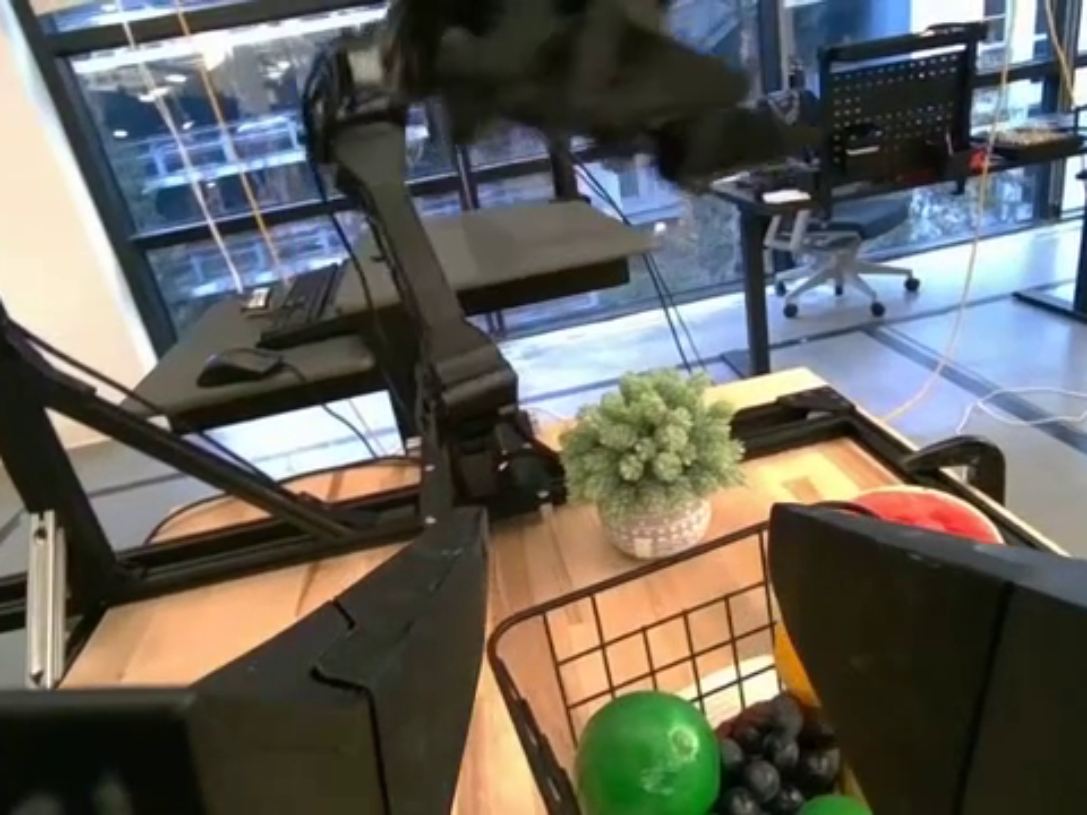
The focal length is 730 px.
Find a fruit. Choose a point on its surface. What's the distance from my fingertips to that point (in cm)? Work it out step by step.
Where the fingertips would meet: at (633, 533), depth ≈ 10.9 cm
Fruit: at (648, 759), depth ≈ 32.4 cm
Forward = object depth - fingertip depth = 32.4 - 10.9 = 21.5 cm
Right of the fingertips ≈ 2.8 cm
Down from the fingertips ≈ 13.8 cm
Total distance = √(forward² + right² + down²) = √(21.5² + 2.8² + 13.8²) = 25.7 cm
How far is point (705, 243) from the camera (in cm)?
369.7
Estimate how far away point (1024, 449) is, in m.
2.307
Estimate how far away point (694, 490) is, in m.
0.548
